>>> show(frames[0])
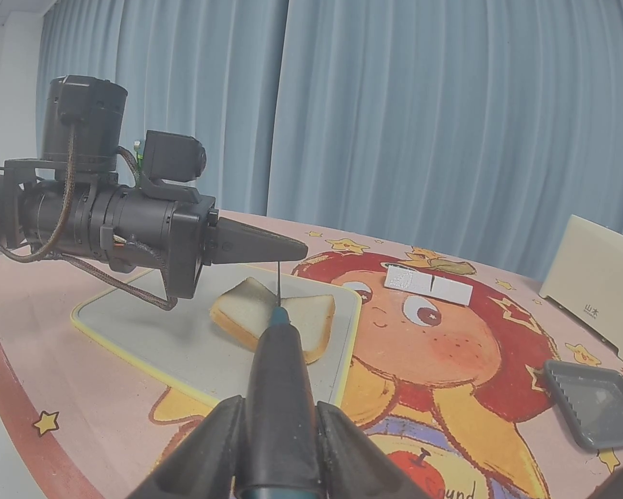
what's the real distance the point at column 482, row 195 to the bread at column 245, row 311 102.8cm
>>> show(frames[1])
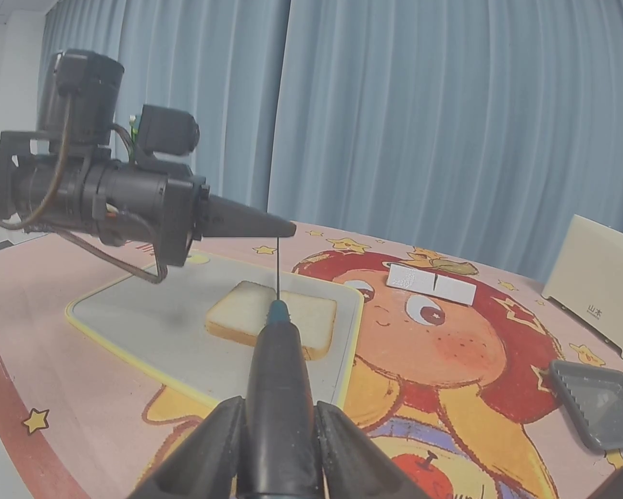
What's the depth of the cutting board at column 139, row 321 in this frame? 17.4cm
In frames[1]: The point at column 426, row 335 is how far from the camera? 22.2cm
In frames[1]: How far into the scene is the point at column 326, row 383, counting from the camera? 14.9cm
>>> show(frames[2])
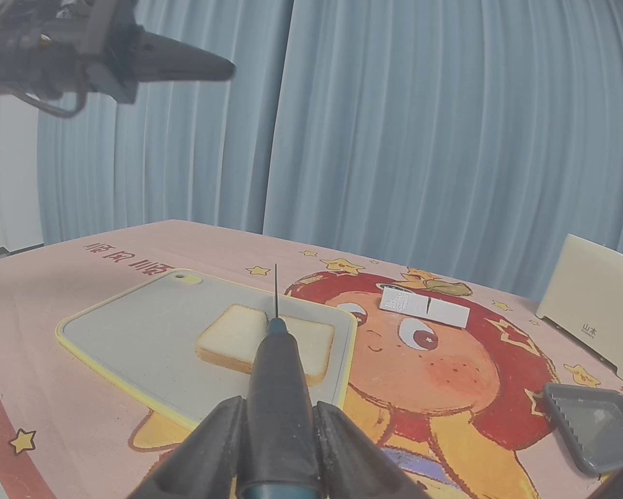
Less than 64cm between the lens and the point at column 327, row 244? no
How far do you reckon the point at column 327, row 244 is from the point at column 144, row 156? 123.1cm
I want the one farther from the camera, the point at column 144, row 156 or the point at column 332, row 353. the point at column 144, row 156
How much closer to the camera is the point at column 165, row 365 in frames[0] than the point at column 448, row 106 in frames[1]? 67.3cm
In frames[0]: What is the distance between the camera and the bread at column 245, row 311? 18.2cm
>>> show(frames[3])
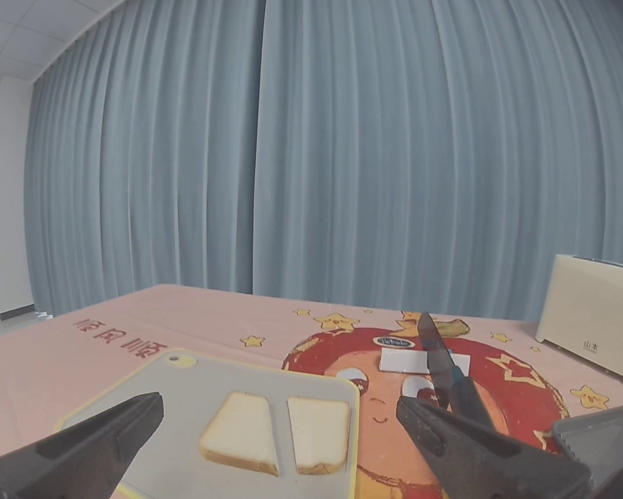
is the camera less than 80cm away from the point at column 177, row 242 no
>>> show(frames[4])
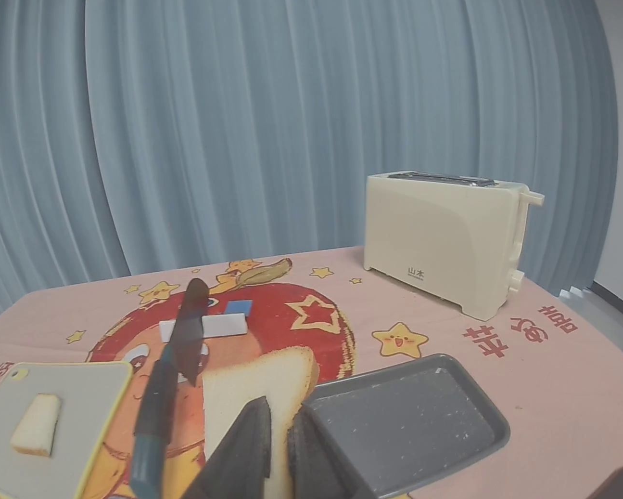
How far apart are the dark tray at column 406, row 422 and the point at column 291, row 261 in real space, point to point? 36.7cm
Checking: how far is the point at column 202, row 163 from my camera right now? 87.0cm
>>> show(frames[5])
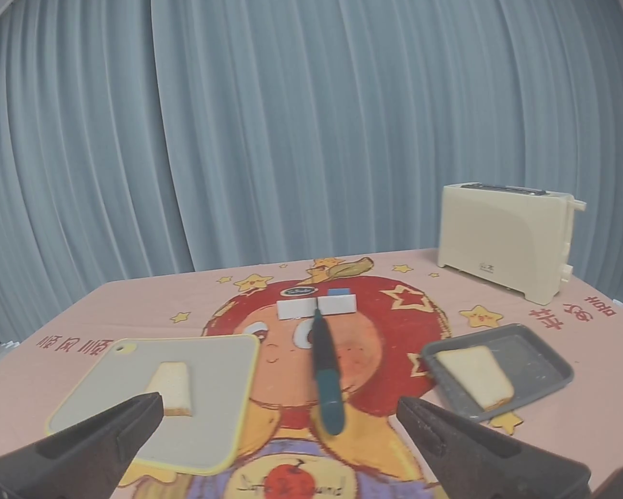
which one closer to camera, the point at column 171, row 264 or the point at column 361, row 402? the point at column 361, row 402
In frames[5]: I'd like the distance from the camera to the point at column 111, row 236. 107.5cm
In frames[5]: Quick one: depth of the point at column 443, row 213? 45.5cm
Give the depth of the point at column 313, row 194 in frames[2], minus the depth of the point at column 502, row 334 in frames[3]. 65.7cm
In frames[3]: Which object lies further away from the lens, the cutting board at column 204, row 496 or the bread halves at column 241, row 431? the bread halves
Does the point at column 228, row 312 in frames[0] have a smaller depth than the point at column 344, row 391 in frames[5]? yes
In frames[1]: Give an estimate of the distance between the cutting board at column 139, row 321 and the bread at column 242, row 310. 9.0cm
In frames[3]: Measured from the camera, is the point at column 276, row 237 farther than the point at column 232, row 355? yes
